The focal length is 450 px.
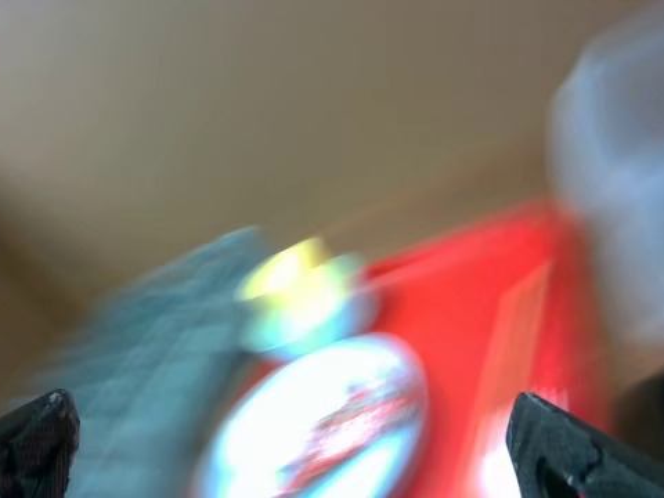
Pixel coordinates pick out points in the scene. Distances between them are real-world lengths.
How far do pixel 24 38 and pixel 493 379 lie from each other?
2.733 ft

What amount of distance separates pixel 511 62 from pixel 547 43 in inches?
1.51

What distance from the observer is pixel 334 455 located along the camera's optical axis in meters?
0.349

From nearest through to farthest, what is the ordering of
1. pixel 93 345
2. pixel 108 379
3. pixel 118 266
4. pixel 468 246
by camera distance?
pixel 468 246, pixel 108 379, pixel 93 345, pixel 118 266

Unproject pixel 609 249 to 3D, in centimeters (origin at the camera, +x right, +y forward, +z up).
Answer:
(19.3, 32.9, 0.0)

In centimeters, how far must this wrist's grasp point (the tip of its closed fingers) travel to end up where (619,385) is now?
23.7

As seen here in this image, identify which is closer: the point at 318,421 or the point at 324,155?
the point at 318,421

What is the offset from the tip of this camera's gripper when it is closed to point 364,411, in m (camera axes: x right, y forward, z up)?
(0.034, 0.268, -0.095)

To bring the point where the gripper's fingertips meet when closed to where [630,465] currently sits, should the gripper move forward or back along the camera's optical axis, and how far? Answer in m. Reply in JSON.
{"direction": "back", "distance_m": 0.027}

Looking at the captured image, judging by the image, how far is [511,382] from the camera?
300 mm

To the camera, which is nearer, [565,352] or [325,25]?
[565,352]

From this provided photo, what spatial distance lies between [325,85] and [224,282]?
0.313 metres

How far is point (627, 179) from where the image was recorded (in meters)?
0.364

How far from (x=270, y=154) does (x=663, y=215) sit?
50.7 centimetres

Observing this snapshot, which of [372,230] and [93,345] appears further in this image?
[93,345]

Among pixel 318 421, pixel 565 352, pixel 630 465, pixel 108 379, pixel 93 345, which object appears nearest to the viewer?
pixel 630 465

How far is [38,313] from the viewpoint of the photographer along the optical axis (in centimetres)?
92.0

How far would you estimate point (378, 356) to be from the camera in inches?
15.74

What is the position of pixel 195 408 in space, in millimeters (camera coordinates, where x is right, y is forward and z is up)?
(-153, 491, -179)

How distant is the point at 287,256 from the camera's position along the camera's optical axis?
1.592 feet

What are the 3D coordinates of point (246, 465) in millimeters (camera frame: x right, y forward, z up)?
(-75, 388, -190)

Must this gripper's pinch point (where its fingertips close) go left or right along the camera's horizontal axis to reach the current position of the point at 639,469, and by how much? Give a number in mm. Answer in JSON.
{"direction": "right", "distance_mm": 51}

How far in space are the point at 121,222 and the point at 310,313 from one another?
609 millimetres

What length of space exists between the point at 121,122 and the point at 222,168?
0.630ft

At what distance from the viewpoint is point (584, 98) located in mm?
365

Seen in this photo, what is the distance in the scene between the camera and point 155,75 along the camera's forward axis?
25.96 inches

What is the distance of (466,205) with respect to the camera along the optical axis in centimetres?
50.1
